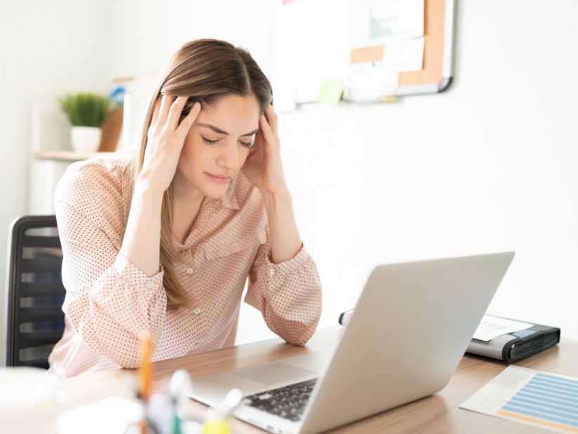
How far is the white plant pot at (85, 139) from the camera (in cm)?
246.7
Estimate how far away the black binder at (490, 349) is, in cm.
108.8
